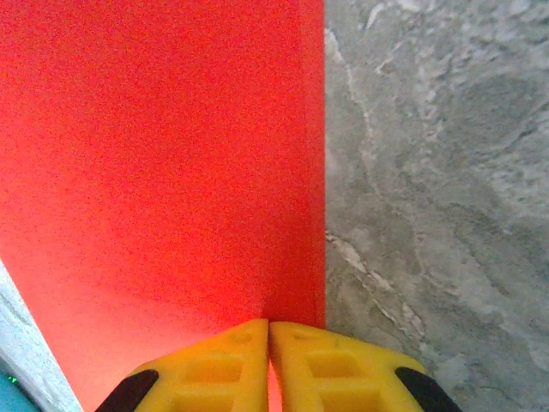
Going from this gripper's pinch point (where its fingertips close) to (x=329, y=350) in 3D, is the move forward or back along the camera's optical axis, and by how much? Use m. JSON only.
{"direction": "back", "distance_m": 0.022}

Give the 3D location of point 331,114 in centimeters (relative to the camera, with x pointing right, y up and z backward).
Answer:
(1.0, 1.7, -6.0)

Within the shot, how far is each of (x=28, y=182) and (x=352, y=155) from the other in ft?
0.316

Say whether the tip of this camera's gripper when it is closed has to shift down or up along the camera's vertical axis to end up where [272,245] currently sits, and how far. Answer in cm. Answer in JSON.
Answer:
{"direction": "up", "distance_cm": 2.6}

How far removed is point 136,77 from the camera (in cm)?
7.3

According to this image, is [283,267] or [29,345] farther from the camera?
[29,345]

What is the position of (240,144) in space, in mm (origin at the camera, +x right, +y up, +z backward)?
(-7, 13, -71)

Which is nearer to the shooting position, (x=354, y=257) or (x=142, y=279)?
(x=354, y=257)

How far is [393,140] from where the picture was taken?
5.7 cm

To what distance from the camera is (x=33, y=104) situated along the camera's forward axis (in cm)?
8.6

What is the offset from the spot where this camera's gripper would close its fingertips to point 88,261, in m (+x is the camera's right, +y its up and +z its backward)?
(-0.060, 0.018, -0.012)

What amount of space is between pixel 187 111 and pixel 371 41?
0.040 meters

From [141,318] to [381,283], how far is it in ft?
0.252

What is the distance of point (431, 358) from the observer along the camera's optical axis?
7.0 centimetres

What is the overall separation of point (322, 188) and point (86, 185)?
0.218 feet

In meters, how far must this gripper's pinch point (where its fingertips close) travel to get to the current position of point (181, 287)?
0.030

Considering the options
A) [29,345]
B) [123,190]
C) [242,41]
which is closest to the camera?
[242,41]

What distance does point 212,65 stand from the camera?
0.218 feet

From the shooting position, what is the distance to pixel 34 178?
9.8 centimetres

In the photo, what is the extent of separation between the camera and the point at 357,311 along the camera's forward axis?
75 millimetres

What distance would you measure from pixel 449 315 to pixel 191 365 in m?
0.051

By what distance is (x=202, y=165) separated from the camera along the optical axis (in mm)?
76

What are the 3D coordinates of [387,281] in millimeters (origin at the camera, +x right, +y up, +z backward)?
(23, -15, -68)

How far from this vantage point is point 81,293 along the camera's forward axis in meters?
0.113

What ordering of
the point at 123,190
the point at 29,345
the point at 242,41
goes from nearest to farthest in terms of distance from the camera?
the point at 242,41
the point at 123,190
the point at 29,345

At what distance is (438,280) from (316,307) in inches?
1.18

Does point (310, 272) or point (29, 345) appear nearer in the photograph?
point (310, 272)
